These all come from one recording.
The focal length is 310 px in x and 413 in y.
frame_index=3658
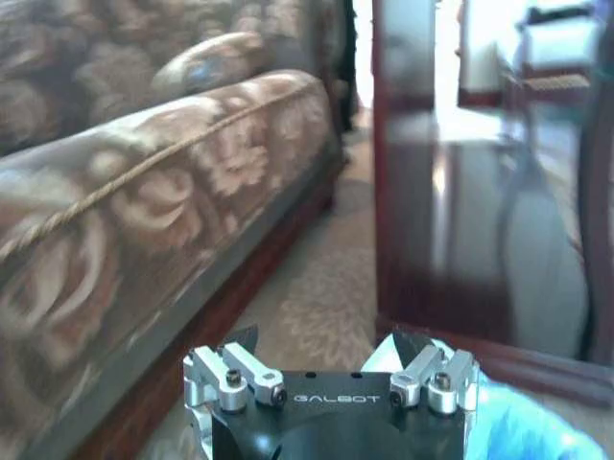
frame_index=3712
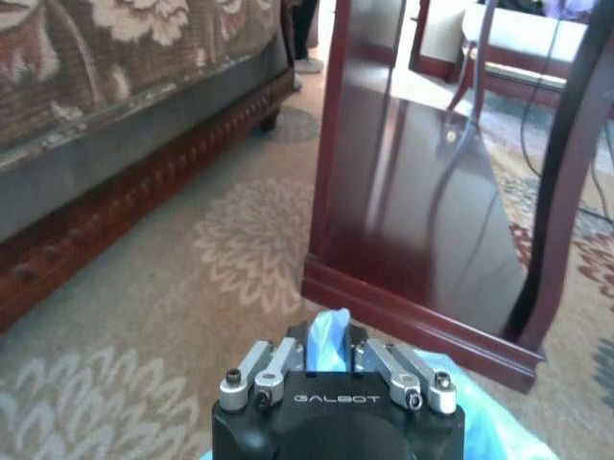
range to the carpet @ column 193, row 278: 65.1 centimeters
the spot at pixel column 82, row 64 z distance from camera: 37.7 centimeters
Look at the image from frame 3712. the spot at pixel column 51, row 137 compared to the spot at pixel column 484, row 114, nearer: the spot at pixel column 51, row 137
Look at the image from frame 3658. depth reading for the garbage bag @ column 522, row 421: 28.9 centimeters
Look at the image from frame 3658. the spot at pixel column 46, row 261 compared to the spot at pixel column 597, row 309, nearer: the spot at pixel column 46, row 261
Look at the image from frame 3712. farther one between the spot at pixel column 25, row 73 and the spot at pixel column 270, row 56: the spot at pixel column 270, row 56
